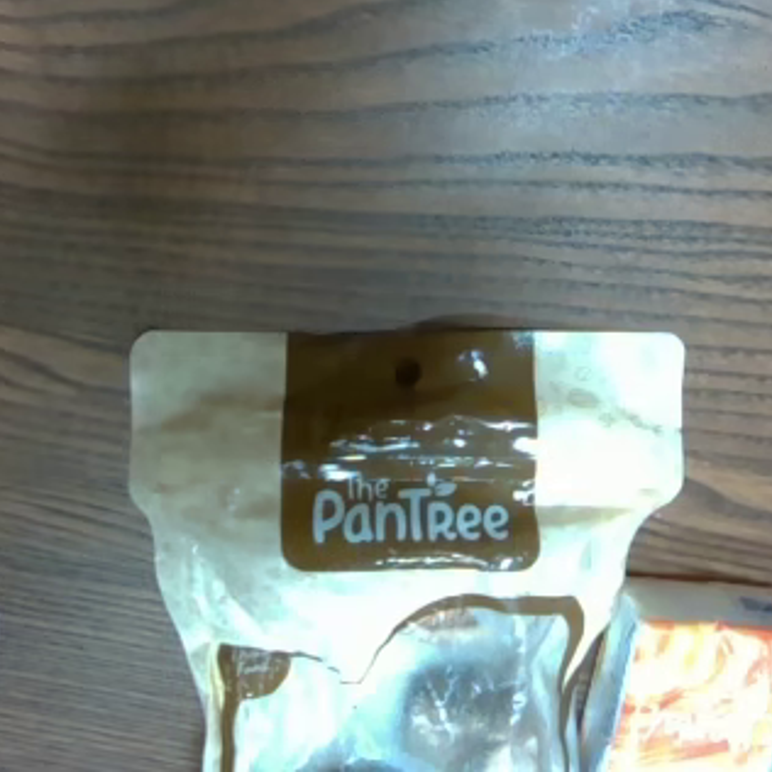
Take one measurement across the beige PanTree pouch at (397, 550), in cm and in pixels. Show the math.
True size ~ 13.4 cm
Opposite edges: (157, 550), (626, 550)
Apparent size = 626 - 157 = 469 px
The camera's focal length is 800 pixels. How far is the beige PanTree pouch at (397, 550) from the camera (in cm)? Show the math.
Depth = focal length * true size / apparent size = 800 * 13.4 / 469 = 22.9 cm
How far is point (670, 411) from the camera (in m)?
0.225
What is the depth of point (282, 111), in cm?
20.5
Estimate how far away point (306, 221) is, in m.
0.213
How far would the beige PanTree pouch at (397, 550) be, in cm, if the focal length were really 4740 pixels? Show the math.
Depth = focal length * true size / apparent size = 4740 * 13.4 / 469 = 135.4 cm
